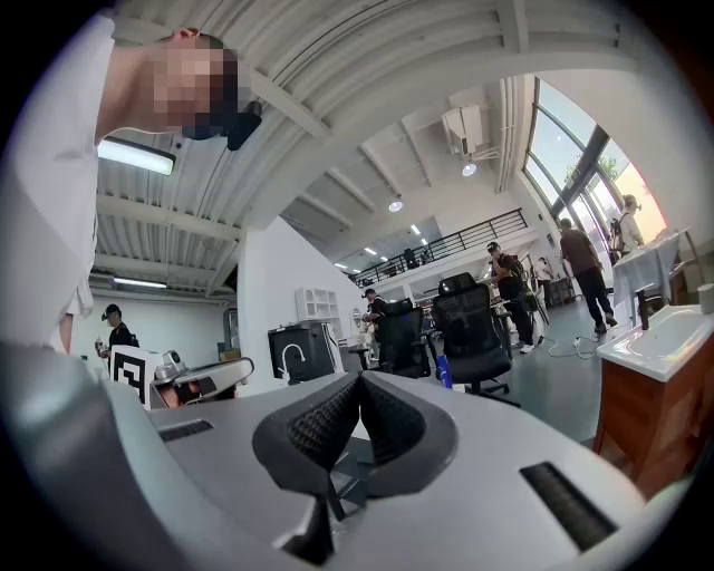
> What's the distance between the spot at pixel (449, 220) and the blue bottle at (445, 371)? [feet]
About 21.9 ft apart.
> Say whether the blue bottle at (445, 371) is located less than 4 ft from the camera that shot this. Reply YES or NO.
YES.
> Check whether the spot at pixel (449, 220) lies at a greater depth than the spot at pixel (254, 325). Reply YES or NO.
YES.
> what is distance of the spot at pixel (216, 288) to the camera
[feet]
The camera is 10.9 ft from the spot at pixel (216, 288).
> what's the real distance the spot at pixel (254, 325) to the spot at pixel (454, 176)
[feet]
~26.2 ft
